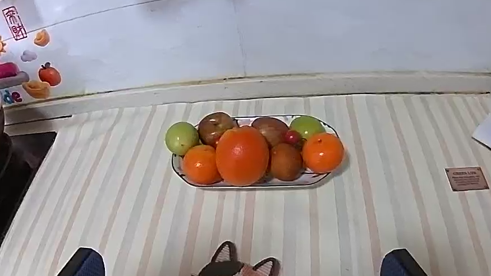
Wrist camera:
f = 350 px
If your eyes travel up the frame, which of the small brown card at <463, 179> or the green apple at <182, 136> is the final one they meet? the green apple
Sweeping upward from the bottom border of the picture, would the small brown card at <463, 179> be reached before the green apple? yes
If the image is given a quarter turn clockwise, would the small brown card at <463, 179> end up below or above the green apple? below
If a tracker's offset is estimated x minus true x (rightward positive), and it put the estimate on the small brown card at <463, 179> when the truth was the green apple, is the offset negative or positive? positive
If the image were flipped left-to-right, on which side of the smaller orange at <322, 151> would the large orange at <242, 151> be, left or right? right
